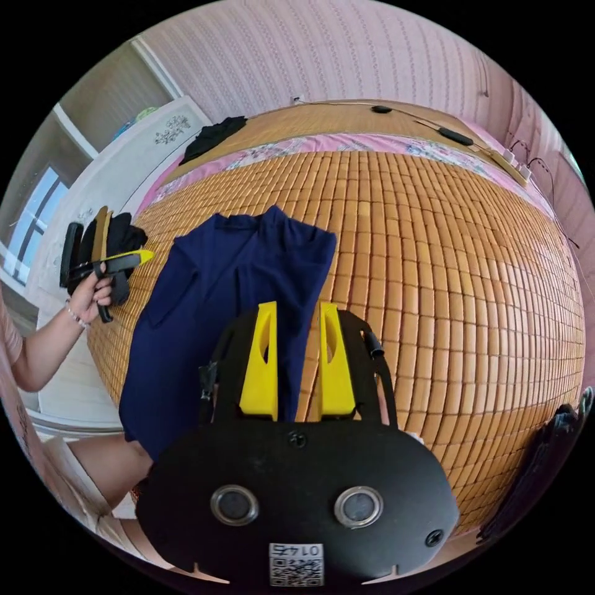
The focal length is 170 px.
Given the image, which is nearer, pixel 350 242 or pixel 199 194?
pixel 350 242

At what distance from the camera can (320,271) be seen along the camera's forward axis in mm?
250

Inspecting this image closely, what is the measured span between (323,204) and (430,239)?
213 mm

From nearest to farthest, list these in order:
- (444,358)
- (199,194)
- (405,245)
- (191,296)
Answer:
(444,358), (405,245), (191,296), (199,194)

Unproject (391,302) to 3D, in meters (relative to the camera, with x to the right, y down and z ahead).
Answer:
(0.129, -0.002, 0.224)

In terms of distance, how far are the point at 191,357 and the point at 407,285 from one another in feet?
1.244

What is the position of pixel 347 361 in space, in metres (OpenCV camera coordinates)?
(0.022, 0.026, 0.075)

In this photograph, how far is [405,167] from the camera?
0.309 m

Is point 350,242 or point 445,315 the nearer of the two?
point 445,315

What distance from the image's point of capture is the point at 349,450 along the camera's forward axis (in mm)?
40

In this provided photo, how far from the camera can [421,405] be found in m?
0.167

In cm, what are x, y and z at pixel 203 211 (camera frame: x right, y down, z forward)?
(-29.5, -28.4, 44.8)

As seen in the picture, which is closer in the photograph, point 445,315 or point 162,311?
point 445,315

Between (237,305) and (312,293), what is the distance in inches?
5.22

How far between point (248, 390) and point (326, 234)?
262mm

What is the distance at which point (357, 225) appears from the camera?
11.02 inches

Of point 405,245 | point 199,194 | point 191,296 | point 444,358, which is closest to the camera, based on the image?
point 444,358

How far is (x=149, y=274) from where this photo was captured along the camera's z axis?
1.378ft

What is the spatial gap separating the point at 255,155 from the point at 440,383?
844mm

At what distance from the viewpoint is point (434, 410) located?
158mm

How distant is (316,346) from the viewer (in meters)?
0.232

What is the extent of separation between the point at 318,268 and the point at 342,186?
225mm

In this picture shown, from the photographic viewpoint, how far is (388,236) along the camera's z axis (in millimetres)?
259
